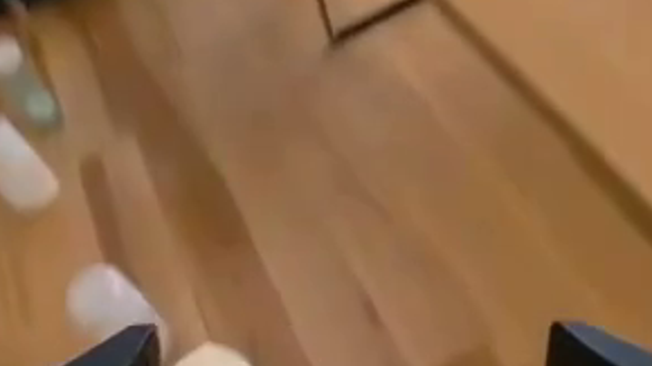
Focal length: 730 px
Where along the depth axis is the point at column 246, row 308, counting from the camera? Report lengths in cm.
39.6 centimeters.
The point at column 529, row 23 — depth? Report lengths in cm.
27.2 centimeters.
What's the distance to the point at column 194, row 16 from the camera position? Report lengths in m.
0.566 meters.
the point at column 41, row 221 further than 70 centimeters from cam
No.
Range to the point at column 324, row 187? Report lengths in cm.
43.6 centimeters.
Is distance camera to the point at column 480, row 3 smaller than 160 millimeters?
No.
